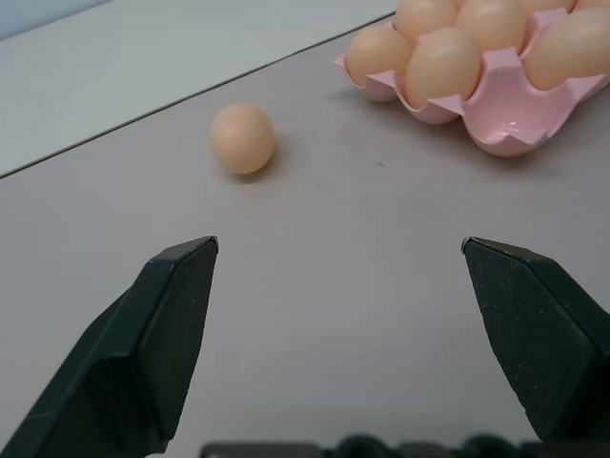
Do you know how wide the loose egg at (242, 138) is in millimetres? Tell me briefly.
37 mm or so.

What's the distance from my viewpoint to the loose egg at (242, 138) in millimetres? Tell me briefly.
It's about 206 mm away.

